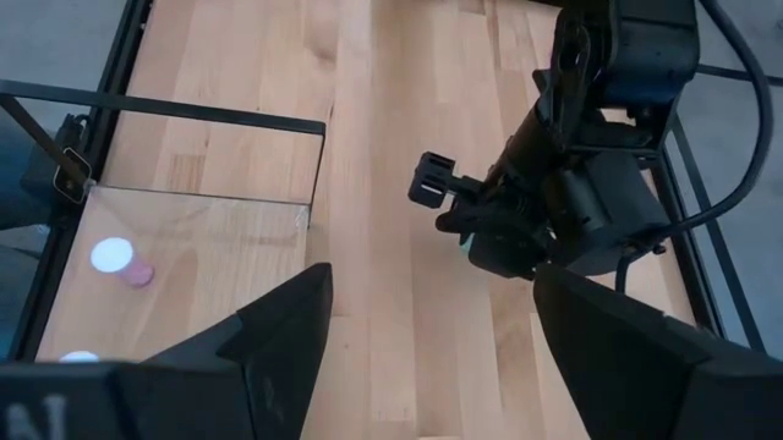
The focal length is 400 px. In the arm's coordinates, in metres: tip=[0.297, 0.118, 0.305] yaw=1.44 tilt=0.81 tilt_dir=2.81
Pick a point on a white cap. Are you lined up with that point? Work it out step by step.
White cap: at (113, 251)
Where the gripper would land if it went straight down: (334, 368)
Offset right in the image ≈ -0.174 m
Offset up in the image ≈ 0.068 m
Image right, in the arm's axes = (cos(yaw), sin(yaw)) = (cos(1.44), sin(1.44)) = (0.130, 0.991)
Image up, in the arm's axes = (-sin(yaw), cos(yaw)) = (-0.991, 0.130)
Move = offset right * image right + offset up * image up = -0.174 * (0.130, 0.991) + 0.068 * (-0.991, 0.130) = (-0.090, -0.164) m
Target = tip + move = (0.297, 0.118) + (-0.090, -0.164) = (0.207, -0.046) m
Distance to move = sqrt((-0.090)^2 + (-0.164)^2) = 0.187 m
Lined up (within 0.02 m)? 0.187 >= 0.02, so no
